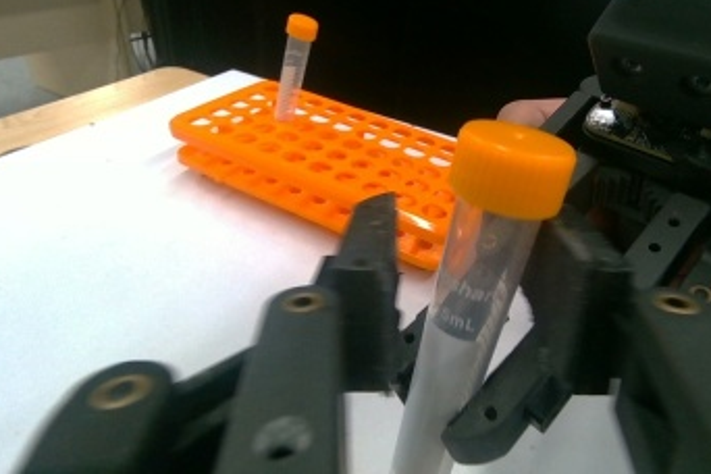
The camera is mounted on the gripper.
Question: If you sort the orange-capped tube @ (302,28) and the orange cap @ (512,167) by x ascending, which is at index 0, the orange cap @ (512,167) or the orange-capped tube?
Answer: the orange-capped tube

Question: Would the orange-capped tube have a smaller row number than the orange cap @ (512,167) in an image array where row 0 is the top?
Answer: yes

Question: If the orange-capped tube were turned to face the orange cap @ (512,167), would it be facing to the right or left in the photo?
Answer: right

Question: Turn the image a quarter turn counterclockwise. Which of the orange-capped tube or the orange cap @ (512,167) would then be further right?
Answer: the orange cap

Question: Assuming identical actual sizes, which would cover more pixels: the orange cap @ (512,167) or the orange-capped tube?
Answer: the orange cap

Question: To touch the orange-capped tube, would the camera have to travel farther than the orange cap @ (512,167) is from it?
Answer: yes

